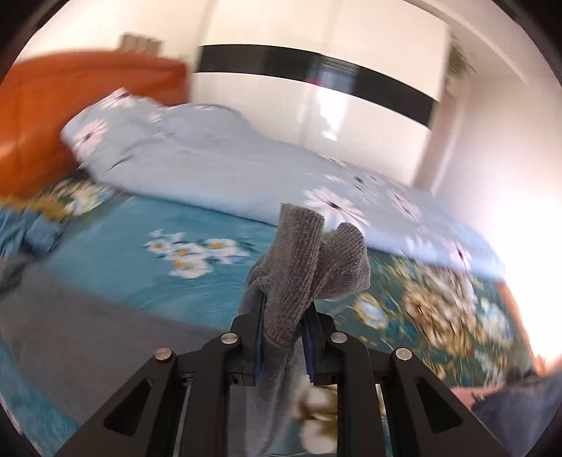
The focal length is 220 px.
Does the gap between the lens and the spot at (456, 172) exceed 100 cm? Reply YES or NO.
YES
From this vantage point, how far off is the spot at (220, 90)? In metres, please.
roughly 1.454 m
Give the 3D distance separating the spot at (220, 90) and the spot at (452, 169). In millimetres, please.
roughly 3204 mm
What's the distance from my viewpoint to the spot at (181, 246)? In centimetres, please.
roughly 42.6 cm
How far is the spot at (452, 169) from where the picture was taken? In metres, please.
roughly 2.297 m
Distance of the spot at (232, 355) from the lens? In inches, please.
roughly 2.7 in
